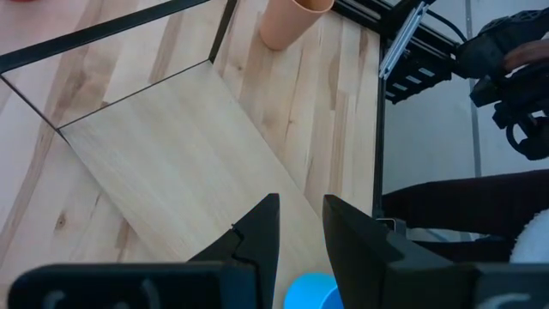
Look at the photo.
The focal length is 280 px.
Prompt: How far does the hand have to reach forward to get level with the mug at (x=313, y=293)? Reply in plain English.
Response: The fingertips would draw level with the mug at (x=313, y=293) after a forward move of 141 mm.

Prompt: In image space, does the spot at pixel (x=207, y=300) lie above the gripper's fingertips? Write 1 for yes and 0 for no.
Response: 0.

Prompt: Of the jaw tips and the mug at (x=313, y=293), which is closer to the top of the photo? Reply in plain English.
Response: The jaw tips are nearer the top of the photo than the mug at (x=313, y=293).

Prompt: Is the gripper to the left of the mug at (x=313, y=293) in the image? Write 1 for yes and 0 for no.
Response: 1

